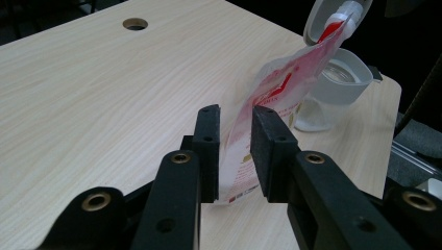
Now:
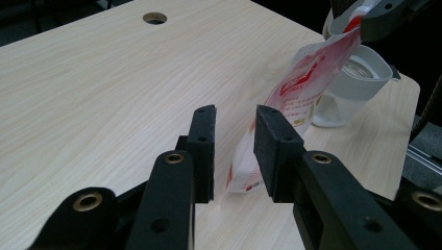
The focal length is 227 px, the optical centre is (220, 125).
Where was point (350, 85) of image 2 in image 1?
[332, 90]
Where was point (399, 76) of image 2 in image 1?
[381, 77]
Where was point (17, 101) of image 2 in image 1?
out of view
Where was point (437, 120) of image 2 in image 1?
[420, 117]
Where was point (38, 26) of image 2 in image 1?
[17, 32]
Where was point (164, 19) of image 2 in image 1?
[144, 24]
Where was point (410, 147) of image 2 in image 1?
[395, 144]
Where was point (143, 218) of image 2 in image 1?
on the gripper
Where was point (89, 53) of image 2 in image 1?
[65, 62]
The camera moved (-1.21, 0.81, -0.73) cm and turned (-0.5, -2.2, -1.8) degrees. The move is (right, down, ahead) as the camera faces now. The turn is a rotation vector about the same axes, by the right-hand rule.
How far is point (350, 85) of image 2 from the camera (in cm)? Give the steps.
In image 1: (332, 90)
Lens distortion: small
Without the rotation = (332, 90) rotated by (0.5, 2.2, 1.8) degrees = (344, 91)
Shift in x = 344 - 350 = -6 px, too small to triangulate
Estimated depth ~ 28.8 cm
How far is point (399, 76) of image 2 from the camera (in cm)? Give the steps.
In image 1: (381, 77)
Lens distortion: small
Without the rotation = (381, 77) rotated by (0.5, 2.2, 1.8) degrees = (396, 79)
Shift in x = 396 - 399 = -3 px, too small to triangulate
Estimated depth ~ 46.3 cm
